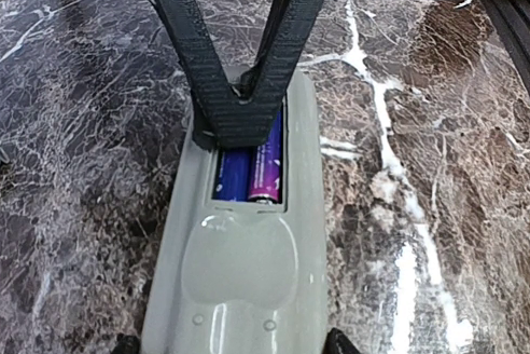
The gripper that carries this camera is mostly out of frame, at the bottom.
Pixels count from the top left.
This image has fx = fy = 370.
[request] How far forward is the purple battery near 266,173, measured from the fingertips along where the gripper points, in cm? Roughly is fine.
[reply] About 4 cm
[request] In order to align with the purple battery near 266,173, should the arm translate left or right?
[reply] Right
